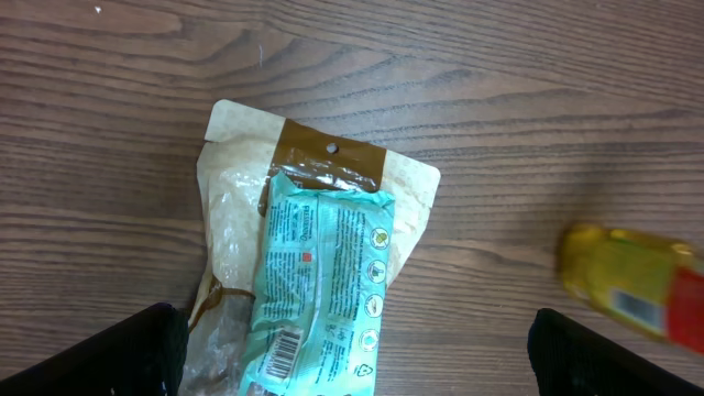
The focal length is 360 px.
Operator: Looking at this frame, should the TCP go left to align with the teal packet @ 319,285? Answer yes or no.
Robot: Yes.
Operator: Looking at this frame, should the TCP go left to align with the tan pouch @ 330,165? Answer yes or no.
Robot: Yes.
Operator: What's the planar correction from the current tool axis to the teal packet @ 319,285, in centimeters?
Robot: 1.8 centimeters left, then 6.0 centimeters down.
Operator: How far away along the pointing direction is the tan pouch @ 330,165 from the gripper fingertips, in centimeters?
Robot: Roughly 13.9 centimeters.
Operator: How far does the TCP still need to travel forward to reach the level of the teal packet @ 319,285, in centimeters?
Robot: Roughly 8.9 centimeters.
